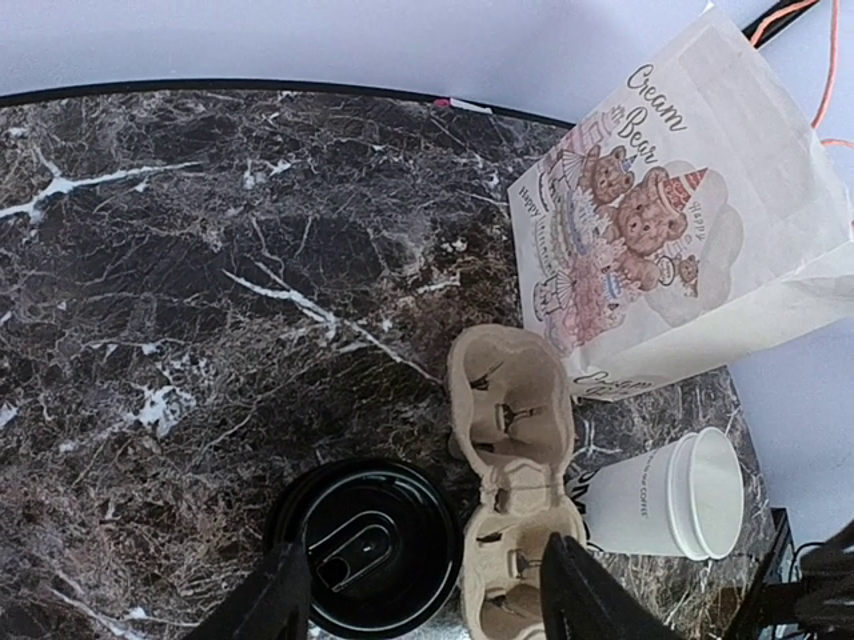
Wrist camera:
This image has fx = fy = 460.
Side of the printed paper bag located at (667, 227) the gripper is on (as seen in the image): left
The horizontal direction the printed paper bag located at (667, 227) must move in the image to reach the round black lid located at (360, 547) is left.
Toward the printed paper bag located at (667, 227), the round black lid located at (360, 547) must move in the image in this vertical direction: up.
